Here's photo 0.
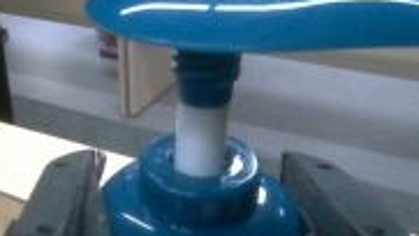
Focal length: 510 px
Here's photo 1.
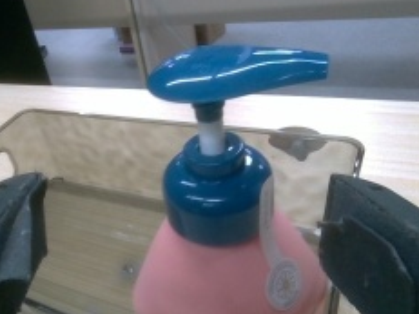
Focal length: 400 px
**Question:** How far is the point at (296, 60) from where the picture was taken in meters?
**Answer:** 0.10 meters.

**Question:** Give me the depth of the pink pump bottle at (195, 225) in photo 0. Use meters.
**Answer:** 0.07 meters.

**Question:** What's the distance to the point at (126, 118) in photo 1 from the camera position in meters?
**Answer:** 0.29 meters.

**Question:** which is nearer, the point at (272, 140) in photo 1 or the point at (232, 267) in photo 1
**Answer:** The point at (232, 267) in photo 1.

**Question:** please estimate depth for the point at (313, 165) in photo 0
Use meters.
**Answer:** 0.09 meters.

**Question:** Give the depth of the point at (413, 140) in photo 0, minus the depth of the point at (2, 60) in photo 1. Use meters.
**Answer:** 0.56 meters.

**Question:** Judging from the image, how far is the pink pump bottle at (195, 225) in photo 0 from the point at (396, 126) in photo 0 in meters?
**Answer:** 2.13 meters.

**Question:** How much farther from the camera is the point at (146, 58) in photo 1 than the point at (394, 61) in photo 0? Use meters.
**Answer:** 0.27 meters.

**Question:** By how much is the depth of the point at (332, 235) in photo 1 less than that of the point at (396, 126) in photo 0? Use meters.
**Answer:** 1.97 meters.

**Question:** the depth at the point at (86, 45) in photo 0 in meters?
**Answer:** 2.75 meters.

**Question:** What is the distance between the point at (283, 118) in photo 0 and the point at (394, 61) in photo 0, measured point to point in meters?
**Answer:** 0.60 meters.

